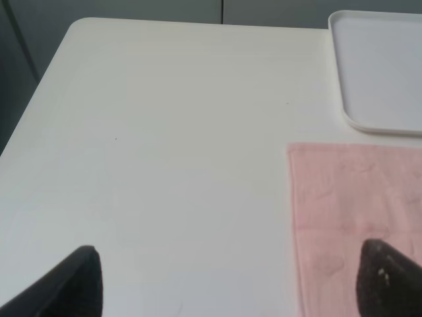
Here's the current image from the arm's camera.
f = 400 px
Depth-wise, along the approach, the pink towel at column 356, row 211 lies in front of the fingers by 22.8 centimeters.
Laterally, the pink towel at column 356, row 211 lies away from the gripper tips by 13.2 centimeters right.
